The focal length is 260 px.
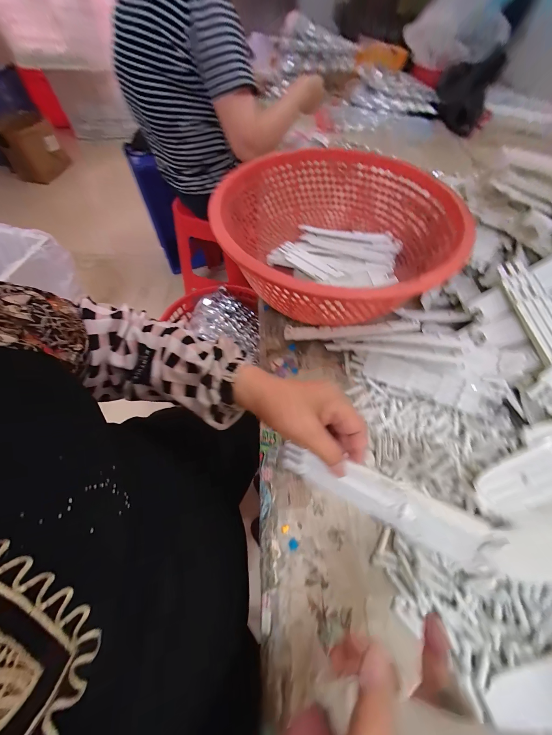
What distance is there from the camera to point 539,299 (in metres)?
0.344

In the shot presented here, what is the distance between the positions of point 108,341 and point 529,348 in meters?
0.522

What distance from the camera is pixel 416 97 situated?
3.793 feet

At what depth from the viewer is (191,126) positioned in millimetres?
759

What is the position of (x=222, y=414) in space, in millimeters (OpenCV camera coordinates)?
(-57, 51, 276)

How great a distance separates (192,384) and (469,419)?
1.113 ft

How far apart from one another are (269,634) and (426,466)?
0.801 ft

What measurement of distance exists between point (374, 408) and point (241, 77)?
114.7 centimetres

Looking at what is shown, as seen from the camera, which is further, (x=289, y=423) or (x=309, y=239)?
(x=309, y=239)

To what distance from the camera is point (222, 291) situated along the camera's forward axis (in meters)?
1.065

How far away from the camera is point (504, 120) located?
1135 millimetres

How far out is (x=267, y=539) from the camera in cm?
29.7

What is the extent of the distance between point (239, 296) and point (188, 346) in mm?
943

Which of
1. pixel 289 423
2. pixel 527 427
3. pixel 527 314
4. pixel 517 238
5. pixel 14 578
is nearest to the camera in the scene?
pixel 14 578

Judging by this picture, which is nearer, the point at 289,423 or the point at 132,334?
the point at 289,423

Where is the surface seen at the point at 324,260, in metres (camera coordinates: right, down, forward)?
(0.093, -0.206, 0.497)

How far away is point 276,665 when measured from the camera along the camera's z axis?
242 millimetres

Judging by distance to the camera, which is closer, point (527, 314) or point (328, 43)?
point (527, 314)

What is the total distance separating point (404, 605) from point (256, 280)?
419 mm

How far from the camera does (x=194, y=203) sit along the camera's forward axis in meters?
0.979

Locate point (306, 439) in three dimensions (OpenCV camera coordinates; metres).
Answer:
(0.027, 0.065, 0.230)

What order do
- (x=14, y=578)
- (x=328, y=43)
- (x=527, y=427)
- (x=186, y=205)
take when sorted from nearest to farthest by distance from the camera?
(x=14, y=578) < (x=527, y=427) < (x=186, y=205) < (x=328, y=43)

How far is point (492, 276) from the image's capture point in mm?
410
